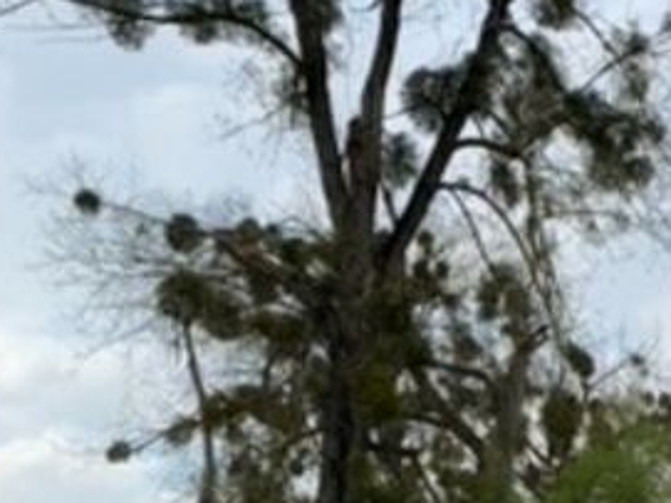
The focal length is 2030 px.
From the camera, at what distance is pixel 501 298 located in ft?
47.2

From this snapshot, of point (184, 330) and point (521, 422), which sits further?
point (521, 422)

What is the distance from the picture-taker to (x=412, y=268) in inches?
554

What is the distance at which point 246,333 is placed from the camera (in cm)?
1283

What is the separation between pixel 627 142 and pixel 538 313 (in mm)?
1725

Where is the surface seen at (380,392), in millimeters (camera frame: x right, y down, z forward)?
(258, 814, 11742)

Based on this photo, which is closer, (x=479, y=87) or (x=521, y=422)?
(x=479, y=87)

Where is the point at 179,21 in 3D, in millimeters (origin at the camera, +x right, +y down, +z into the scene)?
(-961, -1430, 12736)

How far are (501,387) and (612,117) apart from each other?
2670 mm

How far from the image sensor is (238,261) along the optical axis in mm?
12715

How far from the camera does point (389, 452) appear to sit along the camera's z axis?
12.5 metres

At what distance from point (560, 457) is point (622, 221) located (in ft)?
13.8

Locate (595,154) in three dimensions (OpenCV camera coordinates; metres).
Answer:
(1.67, -0.62, 13.00)

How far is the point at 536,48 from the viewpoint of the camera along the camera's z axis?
42.8ft

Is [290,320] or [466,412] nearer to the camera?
[290,320]

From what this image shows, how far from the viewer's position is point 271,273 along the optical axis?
497 inches

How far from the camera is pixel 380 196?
12.7 meters

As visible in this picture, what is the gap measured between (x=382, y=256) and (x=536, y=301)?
6.29 feet

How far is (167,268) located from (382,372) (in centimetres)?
162

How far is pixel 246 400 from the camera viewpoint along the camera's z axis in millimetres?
12847

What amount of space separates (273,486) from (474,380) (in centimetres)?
238
